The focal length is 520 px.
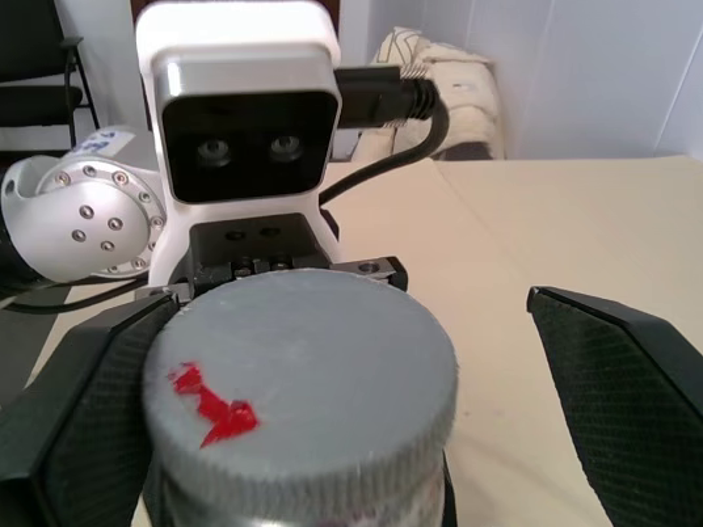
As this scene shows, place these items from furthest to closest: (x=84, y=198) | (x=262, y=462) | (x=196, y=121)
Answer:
(x=84, y=198)
(x=196, y=121)
(x=262, y=462)

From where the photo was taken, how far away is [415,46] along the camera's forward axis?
49.09 inches

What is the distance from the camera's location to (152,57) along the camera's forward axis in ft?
0.371

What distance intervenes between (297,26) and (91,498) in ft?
0.345

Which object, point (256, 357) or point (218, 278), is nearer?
point (256, 357)

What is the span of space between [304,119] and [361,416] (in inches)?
3.20

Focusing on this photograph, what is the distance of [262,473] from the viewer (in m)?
0.061

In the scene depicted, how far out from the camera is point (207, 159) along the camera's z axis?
12.7 cm

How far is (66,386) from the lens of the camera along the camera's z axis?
61 mm

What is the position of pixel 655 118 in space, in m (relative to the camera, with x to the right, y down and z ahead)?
(0.461, -0.221, 0.811)

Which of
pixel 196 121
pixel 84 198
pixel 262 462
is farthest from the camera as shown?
pixel 84 198

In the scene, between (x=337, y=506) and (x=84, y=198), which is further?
(x=84, y=198)

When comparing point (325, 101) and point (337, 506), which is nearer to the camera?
point (337, 506)

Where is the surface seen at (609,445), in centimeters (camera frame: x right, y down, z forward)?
(3.9, 2.7, 8.0)

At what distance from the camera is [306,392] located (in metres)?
0.070

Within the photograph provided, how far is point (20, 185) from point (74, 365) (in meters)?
0.190

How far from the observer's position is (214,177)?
13.4cm

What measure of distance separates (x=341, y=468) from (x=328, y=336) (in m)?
0.023

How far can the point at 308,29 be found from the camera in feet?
0.396

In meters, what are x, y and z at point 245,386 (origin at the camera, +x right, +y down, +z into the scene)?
(-0.015, 0.017, 0.072)

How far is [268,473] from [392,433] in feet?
0.053

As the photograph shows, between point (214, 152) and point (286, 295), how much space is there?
0.055 meters

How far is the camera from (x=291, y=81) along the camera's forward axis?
0.383 feet
